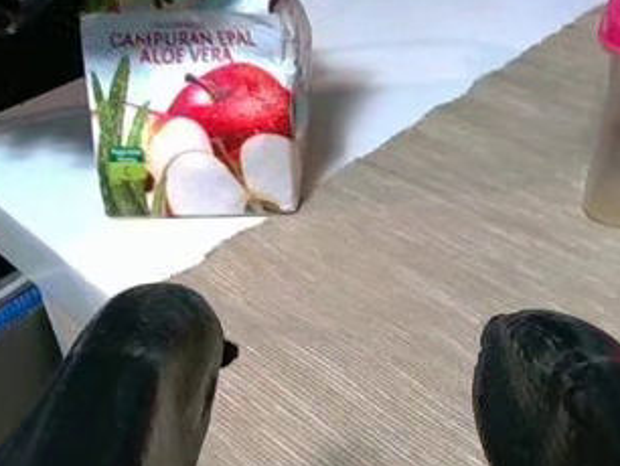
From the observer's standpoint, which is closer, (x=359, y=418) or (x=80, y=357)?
(x=80, y=357)

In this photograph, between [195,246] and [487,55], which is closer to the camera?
[195,246]

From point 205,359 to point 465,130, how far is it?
0.750ft

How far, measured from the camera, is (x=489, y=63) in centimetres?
35.9

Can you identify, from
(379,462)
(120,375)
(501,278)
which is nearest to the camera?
(120,375)

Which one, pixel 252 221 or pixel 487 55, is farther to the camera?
pixel 487 55

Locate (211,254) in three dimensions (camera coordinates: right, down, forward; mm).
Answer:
(-32, 7, 261)

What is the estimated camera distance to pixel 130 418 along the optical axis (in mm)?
67

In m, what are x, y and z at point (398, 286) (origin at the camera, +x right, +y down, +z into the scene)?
(0.025, 0.016, 0.240)

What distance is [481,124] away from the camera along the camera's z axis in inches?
12.24

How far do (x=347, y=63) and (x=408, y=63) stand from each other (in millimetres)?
27

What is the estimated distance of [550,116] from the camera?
1.020 ft

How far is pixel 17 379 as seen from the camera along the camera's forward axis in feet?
1.31

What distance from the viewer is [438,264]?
0.25 meters

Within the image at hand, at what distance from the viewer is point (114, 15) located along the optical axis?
249 mm

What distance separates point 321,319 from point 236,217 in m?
0.06

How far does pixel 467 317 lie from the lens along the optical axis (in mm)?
228

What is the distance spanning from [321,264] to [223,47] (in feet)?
0.23

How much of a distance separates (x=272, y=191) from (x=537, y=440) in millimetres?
188

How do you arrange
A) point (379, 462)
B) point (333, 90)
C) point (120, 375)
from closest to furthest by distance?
1. point (120, 375)
2. point (379, 462)
3. point (333, 90)

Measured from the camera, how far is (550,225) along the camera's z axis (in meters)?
0.26

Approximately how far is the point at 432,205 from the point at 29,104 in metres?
0.20

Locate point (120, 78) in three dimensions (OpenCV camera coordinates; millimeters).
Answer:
(-60, -48, 257)
